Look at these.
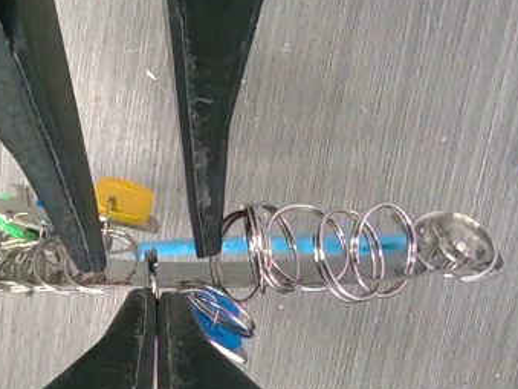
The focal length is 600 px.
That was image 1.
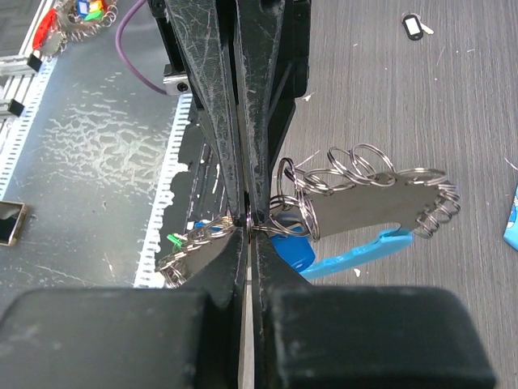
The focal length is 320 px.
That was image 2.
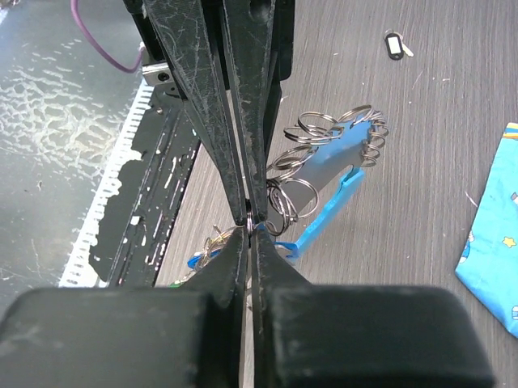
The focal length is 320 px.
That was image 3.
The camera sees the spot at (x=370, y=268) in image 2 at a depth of 40.9 cm.
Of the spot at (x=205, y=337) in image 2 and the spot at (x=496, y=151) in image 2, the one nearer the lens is the spot at (x=205, y=337) in image 2.
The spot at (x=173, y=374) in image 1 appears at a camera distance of 8.8 cm.
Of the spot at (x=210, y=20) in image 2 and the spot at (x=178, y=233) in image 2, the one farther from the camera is the spot at (x=178, y=233) in image 2.
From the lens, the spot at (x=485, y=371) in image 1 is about 42.3 cm away.
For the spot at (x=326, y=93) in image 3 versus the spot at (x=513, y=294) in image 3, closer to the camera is the spot at (x=513, y=294) in image 3.
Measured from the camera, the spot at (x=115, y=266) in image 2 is 50.3 cm away.
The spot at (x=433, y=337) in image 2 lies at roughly 3.1 cm from the camera.
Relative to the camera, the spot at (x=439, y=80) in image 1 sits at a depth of 39.6 cm.
